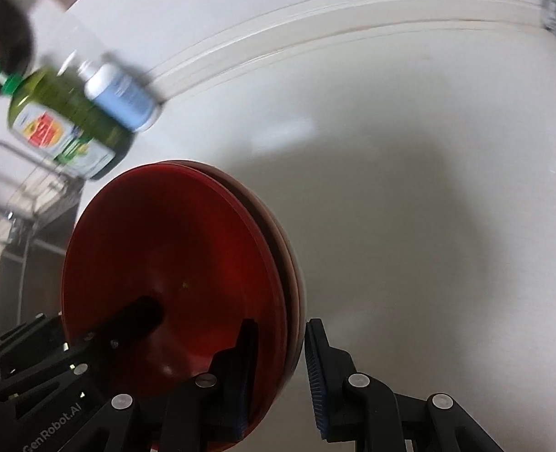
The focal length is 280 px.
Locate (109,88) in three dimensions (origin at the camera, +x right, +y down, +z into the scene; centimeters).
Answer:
(-23.6, -20.0, 31.0)

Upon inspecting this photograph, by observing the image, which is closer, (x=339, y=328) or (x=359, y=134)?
(x=339, y=328)

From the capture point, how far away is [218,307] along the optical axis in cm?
14.3

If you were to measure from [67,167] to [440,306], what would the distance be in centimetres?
52.3

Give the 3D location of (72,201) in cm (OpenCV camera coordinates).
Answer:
(-42.5, -6.1, 46.8)

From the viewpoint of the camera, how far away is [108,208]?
123mm

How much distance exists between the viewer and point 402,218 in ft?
0.69

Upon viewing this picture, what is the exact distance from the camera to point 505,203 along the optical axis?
0.592 ft

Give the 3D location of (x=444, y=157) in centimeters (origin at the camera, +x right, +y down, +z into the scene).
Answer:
(14.9, -6.5, 21.6)

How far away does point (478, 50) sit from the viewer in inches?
9.67

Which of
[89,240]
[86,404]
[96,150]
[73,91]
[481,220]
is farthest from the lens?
[96,150]

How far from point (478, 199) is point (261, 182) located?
20.2 cm

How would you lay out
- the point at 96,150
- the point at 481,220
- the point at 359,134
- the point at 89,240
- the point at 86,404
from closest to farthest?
1. the point at 86,404
2. the point at 89,240
3. the point at 481,220
4. the point at 359,134
5. the point at 96,150

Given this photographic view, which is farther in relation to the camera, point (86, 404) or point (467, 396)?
point (467, 396)

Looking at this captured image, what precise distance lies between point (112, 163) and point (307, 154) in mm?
325

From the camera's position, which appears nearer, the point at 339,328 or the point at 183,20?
the point at 339,328

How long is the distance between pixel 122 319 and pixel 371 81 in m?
0.32

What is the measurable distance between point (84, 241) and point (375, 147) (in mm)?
241

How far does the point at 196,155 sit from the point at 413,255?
0.26m

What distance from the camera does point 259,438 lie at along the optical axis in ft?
0.60

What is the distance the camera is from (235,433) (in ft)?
0.20

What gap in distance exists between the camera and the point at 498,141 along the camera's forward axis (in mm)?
201

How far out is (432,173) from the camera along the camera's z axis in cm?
21.6
